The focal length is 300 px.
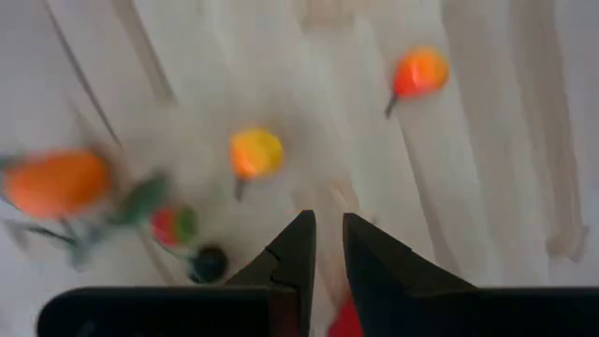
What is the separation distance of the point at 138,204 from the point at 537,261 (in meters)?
0.305

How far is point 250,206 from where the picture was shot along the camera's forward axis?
0.205 meters

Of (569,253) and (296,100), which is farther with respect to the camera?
(569,253)

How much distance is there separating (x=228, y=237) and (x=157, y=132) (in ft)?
0.270

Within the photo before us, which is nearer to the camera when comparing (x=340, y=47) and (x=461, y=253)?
(x=340, y=47)

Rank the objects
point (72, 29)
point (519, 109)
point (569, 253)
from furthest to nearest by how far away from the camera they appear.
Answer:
point (569, 253) → point (519, 109) → point (72, 29)

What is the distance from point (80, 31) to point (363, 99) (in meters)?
0.172

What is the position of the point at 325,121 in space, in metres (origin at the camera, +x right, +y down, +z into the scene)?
(0.015, -0.033, 0.199)

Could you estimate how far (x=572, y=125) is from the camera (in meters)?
0.221

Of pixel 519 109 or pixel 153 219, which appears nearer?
pixel 153 219

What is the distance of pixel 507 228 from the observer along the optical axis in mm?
234

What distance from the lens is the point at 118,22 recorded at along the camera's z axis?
0.172 metres

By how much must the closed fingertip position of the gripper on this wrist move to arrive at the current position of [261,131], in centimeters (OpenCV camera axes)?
(-3.4, -4.3, 7.0)

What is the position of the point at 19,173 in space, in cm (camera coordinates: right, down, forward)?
(-14.6, 0.1, 15.4)

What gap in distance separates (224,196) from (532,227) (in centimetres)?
23.7

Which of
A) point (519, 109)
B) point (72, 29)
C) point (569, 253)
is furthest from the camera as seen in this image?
point (569, 253)

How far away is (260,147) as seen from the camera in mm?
172

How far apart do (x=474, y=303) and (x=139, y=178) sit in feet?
0.651

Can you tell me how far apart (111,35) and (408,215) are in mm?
223

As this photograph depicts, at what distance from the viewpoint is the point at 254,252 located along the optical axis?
21.2cm

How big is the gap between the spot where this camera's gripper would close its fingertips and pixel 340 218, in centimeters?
10.7

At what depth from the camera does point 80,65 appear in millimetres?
175

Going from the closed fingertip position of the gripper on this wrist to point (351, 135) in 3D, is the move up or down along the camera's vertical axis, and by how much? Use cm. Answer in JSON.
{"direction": "up", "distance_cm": 4.3}

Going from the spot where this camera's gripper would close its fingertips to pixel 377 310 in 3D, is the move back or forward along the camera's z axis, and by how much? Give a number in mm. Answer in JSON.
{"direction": "back", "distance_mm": 37}

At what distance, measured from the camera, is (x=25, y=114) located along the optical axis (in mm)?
176

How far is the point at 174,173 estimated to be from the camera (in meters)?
0.194

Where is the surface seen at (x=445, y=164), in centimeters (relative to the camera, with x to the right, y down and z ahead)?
(10.2, -0.5, 21.6)
